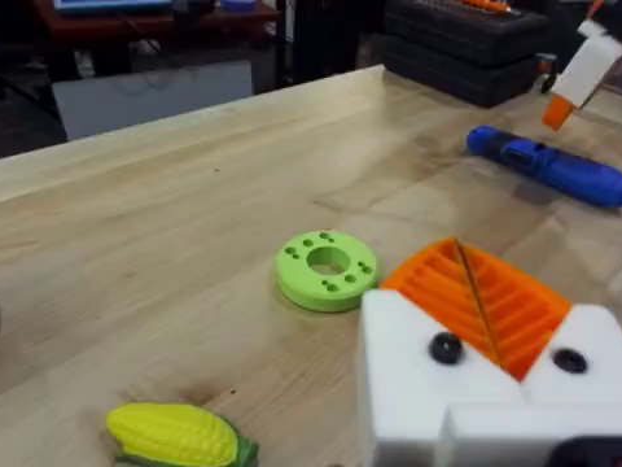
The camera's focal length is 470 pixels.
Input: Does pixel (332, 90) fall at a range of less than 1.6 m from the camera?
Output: yes
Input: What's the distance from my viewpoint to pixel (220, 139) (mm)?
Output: 620 mm
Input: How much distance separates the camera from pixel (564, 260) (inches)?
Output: 18.1 in
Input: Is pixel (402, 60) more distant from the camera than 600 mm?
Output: yes
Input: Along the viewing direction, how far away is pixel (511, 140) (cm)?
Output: 58.8 cm
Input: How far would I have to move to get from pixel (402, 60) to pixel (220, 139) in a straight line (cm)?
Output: 39.8 cm
